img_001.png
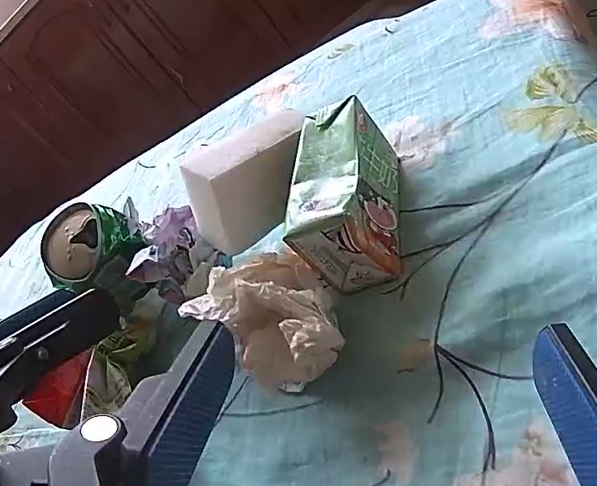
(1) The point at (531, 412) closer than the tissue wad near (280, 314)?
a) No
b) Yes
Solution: b) Yes
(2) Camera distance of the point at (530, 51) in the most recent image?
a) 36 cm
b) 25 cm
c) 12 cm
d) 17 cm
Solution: b) 25 cm
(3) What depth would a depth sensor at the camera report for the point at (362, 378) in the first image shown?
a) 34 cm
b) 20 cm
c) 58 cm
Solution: b) 20 cm
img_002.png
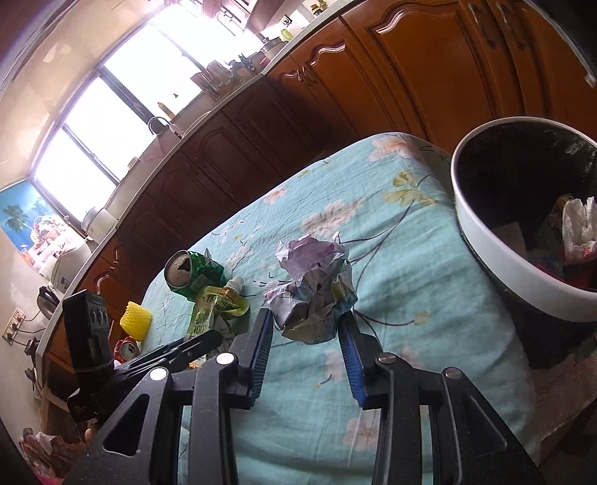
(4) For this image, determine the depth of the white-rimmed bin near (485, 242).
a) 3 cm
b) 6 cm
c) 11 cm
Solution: c) 11 cm
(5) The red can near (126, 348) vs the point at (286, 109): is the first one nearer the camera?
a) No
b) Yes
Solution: b) Yes
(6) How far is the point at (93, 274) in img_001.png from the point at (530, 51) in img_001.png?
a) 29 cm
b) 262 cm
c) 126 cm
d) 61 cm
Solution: a) 29 cm
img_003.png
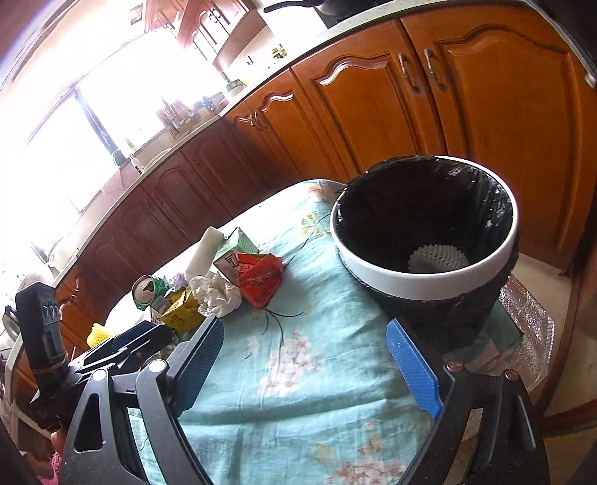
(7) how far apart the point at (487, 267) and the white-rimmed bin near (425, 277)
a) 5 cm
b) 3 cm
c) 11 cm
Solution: a) 5 cm
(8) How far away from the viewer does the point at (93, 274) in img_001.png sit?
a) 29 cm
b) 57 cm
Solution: a) 29 cm
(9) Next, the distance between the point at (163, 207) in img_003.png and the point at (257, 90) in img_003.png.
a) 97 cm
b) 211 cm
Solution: a) 97 cm
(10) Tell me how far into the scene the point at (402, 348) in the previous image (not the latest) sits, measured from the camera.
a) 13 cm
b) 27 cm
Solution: a) 13 cm
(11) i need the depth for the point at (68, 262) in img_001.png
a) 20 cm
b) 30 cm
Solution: b) 30 cm
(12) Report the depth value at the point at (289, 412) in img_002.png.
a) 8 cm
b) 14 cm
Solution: b) 14 cm
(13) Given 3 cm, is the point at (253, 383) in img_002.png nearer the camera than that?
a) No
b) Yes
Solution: a) No
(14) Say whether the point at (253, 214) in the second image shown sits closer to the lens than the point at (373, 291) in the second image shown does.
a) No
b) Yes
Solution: a) No
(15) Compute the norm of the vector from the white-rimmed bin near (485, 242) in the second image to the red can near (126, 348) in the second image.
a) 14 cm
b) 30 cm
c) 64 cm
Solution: c) 64 cm
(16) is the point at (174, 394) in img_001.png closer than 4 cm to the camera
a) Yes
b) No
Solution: b) No
